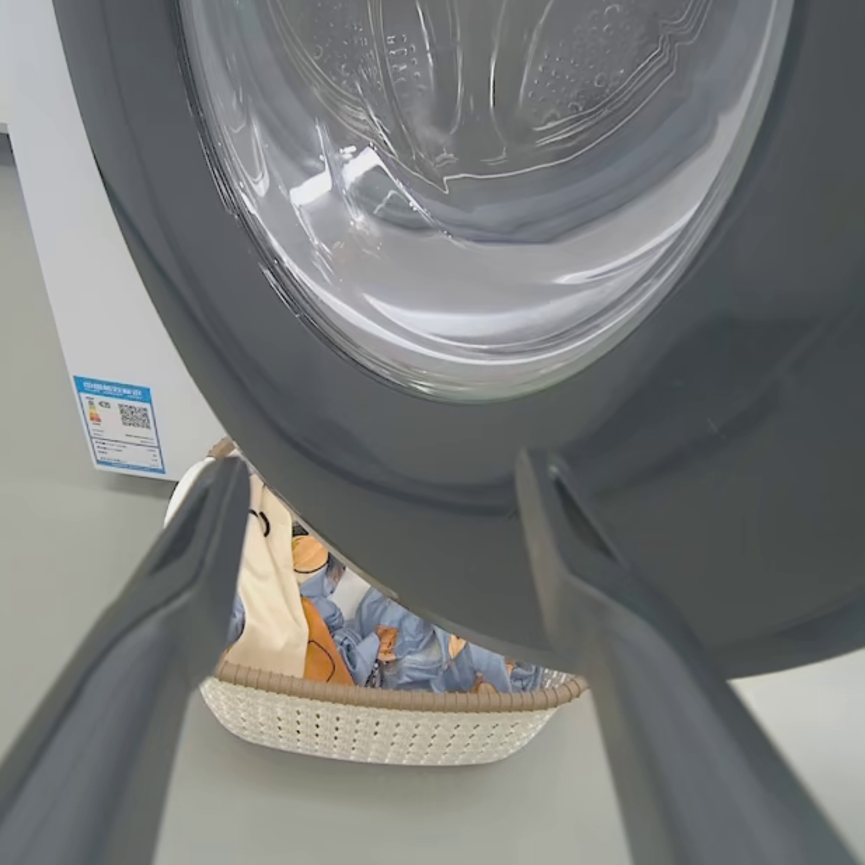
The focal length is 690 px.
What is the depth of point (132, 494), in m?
0.651
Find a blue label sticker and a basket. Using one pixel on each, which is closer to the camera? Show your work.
Blue label sticker: at (118, 404), depth ≈ 58.2 cm
Basket: at (297, 715), depth ≈ 41.5 cm
Comparison: 41.5 < 58.2
Closer to the camera: basket
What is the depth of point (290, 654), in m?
0.435
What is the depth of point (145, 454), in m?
0.616
